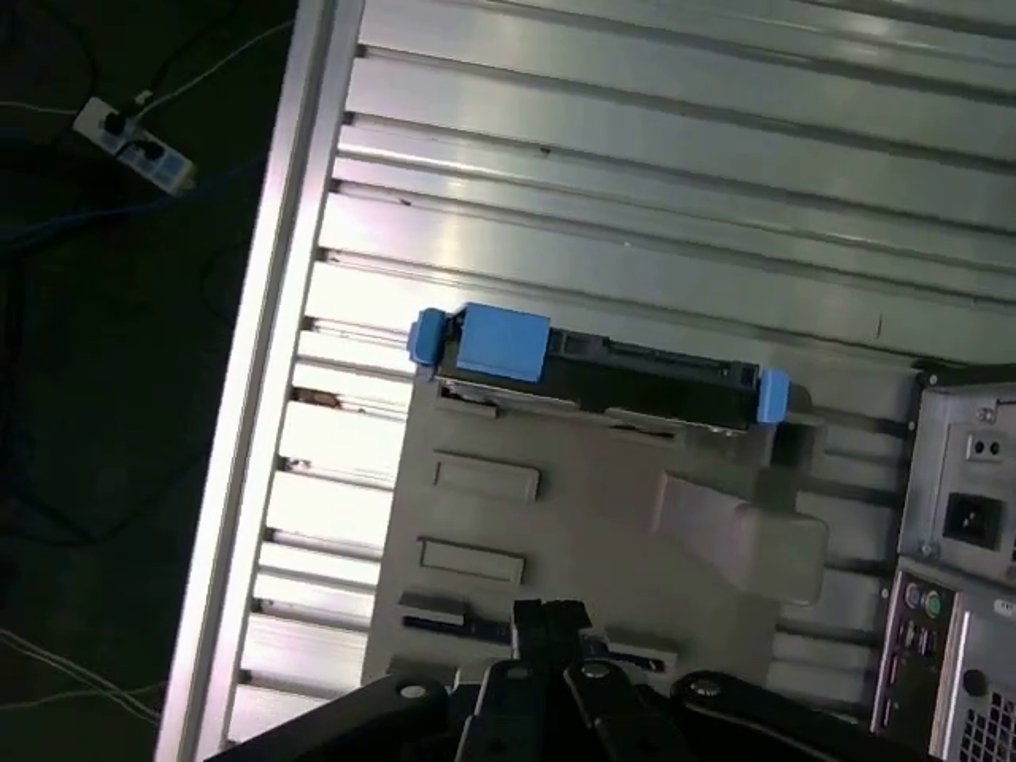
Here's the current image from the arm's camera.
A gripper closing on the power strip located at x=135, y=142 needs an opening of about 7.4 centimeters.
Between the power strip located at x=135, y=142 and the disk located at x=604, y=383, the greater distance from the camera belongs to the power strip.
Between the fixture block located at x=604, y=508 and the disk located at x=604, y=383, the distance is 16.0 centimeters.
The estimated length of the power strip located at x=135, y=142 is 23.7 centimeters.
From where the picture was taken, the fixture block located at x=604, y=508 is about 34.3 centimeters away.
